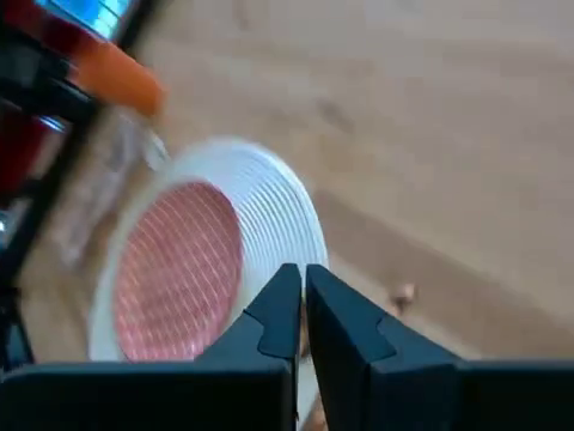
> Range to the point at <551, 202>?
Approximately 25.4 centimetres
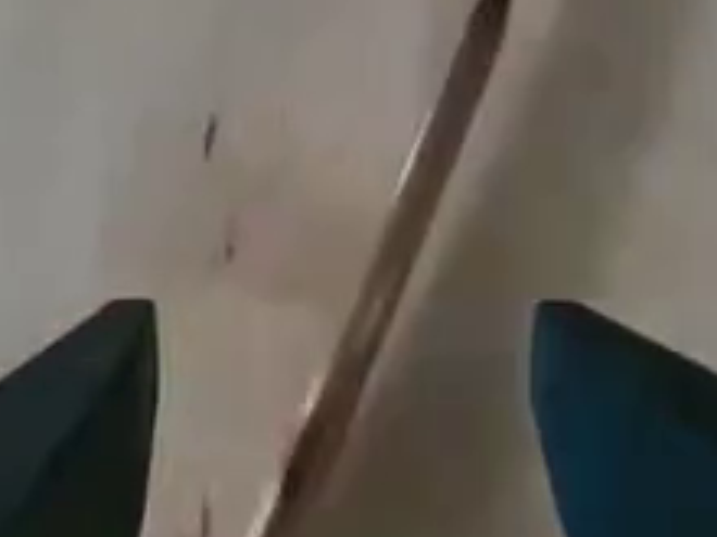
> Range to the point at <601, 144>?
Approximately 14.9 centimetres
